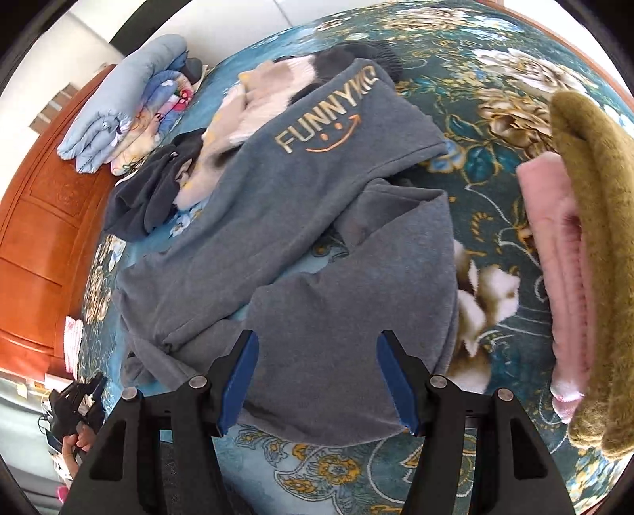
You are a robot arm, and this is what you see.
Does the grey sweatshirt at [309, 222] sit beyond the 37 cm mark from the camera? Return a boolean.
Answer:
False
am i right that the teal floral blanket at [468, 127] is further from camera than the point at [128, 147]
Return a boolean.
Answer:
False
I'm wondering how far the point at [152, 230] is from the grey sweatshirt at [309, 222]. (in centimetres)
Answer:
I'd say 41.0 cm.
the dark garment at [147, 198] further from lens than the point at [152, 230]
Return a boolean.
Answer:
False
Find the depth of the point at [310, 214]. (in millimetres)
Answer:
Roughly 267 mm.
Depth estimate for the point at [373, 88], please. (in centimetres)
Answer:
About 21.5 cm.
